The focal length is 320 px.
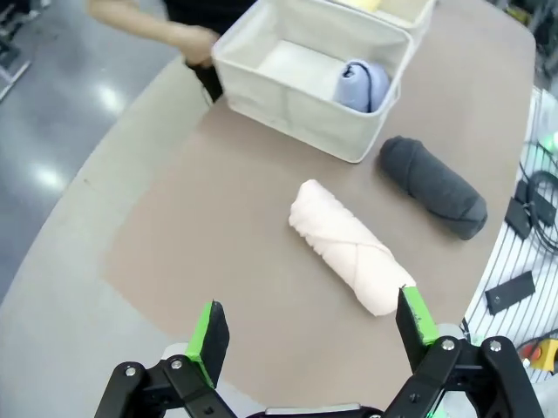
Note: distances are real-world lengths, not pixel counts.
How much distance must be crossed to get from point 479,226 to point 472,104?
0.979 feet

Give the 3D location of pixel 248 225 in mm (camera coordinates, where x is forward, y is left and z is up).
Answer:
(517, 49, -21)

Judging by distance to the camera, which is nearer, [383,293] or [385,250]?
[383,293]

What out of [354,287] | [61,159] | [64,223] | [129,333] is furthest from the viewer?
[61,159]

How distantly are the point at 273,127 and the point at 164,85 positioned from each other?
55.60 inches

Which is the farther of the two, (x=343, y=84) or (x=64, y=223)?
(x=64, y=223)

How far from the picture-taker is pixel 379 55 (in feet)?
1.73

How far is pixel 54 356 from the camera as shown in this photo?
1.26 m

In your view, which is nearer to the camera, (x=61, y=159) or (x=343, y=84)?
(x=343, y=84)

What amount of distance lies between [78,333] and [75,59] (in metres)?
1.95

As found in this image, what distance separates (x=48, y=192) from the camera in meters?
1.55

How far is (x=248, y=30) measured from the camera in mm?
497

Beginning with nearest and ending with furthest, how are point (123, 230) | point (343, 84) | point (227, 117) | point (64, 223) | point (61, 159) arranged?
point (343, 84)
point (123, 230)
point (227, 117)
point (64, 223)
point (61, 159)

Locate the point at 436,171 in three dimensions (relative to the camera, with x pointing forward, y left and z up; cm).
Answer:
(44.9, -24.6, 6.6)

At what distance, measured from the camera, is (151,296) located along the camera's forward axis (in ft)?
1.61

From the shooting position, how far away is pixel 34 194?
1.56 m

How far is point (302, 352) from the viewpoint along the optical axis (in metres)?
0.46

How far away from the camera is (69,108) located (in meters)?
1.72

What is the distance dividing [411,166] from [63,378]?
1822 mm

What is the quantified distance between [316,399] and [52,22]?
11.521ft

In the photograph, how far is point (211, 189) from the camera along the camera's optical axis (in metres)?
0.54

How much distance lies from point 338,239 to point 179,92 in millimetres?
1546

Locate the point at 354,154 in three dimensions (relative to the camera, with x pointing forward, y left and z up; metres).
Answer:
(0.507, -0.125, 0.097)
